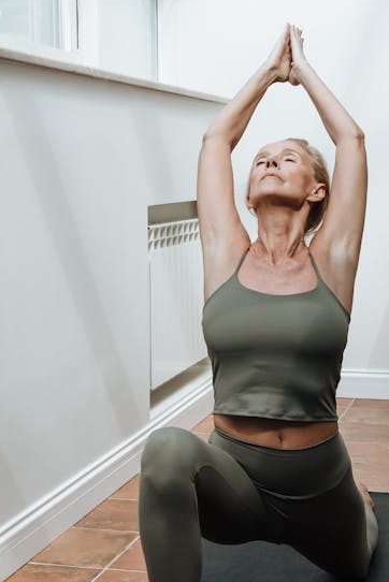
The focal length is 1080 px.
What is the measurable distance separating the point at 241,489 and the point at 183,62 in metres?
3.31

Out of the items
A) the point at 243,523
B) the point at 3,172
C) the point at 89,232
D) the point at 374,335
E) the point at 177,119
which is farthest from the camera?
the point at 374,335

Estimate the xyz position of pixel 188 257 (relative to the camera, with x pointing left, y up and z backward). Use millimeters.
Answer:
(24, 141, -4473)

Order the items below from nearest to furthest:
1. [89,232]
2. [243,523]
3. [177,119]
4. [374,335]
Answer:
[243,523] → [89,232] → [177,119] → [374,335]

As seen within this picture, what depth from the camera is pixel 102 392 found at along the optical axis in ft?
11.5

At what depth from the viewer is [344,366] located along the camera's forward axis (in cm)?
508

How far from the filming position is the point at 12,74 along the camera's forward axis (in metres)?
2.87

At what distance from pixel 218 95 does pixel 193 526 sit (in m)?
3.21

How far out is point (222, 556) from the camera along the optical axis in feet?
9.77

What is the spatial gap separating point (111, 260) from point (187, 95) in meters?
1.03

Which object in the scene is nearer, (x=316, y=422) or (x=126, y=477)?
(x=316, y=422)

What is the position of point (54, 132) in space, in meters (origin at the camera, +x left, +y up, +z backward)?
(0.41, 0.46, -3.12)

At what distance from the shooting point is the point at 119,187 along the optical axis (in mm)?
3617

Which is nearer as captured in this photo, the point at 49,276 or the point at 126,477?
the point at 49,276

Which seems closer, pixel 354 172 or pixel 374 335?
pixel 354 172

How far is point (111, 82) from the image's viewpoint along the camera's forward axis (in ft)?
11.6

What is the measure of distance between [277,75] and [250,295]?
548 mm

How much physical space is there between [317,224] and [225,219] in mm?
292

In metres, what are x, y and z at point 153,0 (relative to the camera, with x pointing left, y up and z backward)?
(0.19, 1.37, -5.04)

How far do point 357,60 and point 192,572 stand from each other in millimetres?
3335

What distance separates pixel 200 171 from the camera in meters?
2.48

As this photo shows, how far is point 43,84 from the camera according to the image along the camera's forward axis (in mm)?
3041

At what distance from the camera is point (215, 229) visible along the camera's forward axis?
2.44 meters
